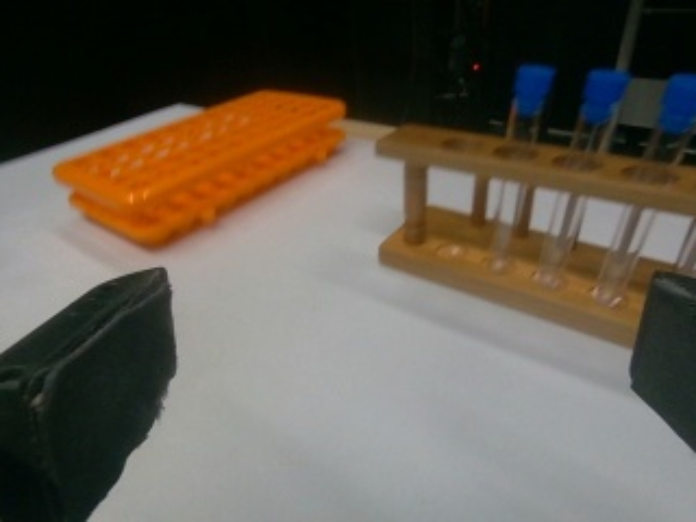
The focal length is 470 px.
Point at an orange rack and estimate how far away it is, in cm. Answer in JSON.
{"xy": [166, 179], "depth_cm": 34.7}
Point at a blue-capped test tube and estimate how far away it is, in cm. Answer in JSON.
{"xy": [605, 83], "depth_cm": 20.3}
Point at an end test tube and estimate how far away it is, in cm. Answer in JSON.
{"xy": [536, 75], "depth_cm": 21.8}
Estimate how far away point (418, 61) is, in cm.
154.3
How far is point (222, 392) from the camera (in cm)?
23.5
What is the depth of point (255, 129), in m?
0.424
